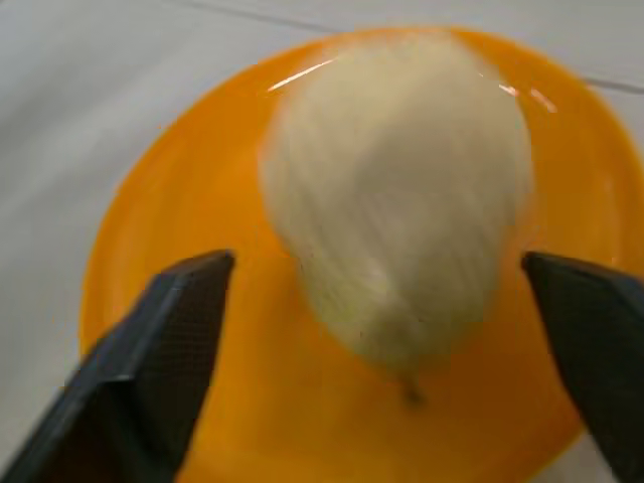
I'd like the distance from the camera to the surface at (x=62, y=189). approximately 9.3 in
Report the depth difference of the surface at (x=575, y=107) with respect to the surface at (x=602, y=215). approximately 0.8 in
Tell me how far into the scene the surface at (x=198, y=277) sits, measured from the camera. approximately 3.1 in
